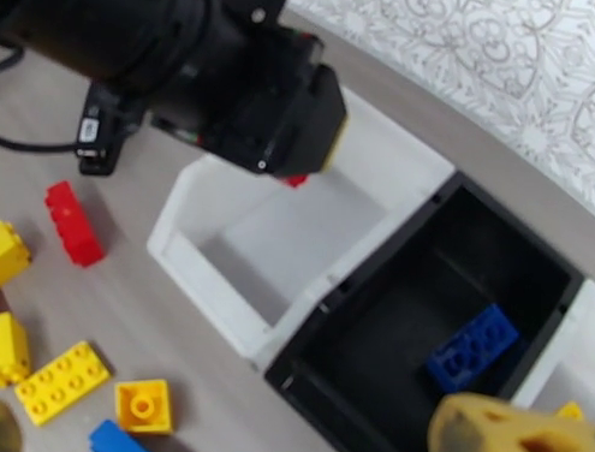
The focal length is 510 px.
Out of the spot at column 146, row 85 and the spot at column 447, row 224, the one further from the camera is the spot at column 447, row 224.
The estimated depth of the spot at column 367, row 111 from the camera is 35.7 cm.
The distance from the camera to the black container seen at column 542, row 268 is 30.3 cm.
